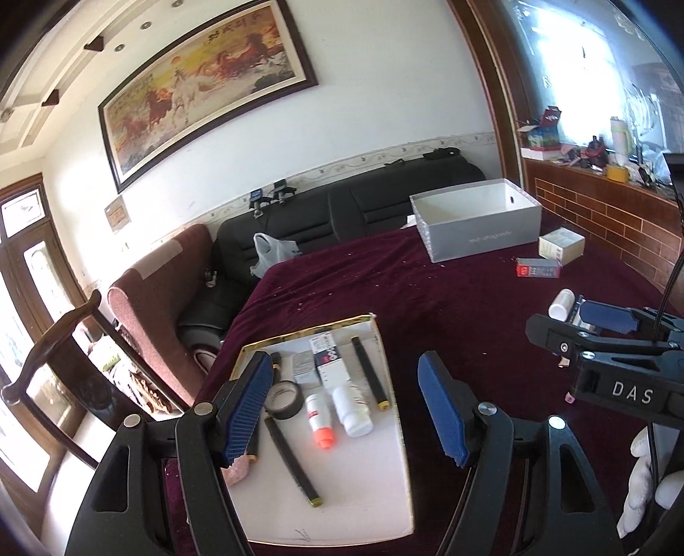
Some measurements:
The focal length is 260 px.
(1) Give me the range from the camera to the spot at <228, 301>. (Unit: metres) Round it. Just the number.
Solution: 1.4
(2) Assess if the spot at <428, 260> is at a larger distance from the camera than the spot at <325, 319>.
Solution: Yes.
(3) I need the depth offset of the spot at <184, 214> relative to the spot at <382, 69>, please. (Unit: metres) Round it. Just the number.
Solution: 0.4
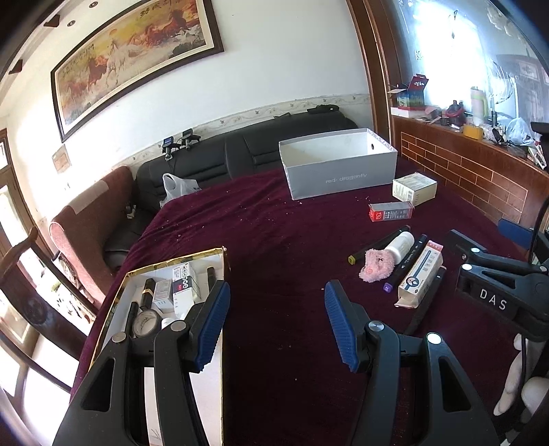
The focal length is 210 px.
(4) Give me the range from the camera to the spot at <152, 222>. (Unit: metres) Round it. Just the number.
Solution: 0.6
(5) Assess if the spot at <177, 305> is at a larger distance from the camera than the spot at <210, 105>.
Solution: No.
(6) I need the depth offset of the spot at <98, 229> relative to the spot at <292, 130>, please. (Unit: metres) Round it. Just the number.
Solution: -0.4
